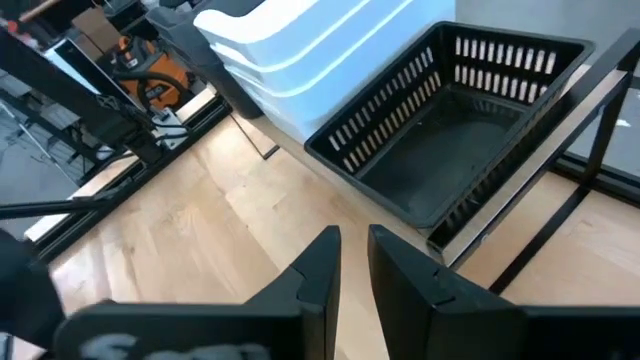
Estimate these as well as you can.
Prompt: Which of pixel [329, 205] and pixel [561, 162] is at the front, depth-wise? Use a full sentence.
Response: Comparing pixel [329, 205] with pixel [561, 162], the nearer to the camera is pixel [561, 162].

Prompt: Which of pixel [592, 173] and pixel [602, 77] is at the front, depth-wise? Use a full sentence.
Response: Comparing pixel [592, 173] with pixel [602, 77], the nearer to the camera is pixel [602, 77].

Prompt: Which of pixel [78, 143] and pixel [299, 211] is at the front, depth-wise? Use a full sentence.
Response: Comparing pixel [78, 143] with pixel [299, 211], the nearer to the camera is pixel [299, 211].

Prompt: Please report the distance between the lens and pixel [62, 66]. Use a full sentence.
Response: Pixel [62, 66] lies at roughly 178.3 centimeters from the camera.

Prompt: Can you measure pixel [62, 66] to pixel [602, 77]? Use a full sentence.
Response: Pixel [62, 66] and pixel [602, 77] are 233.2 centimeters apart.

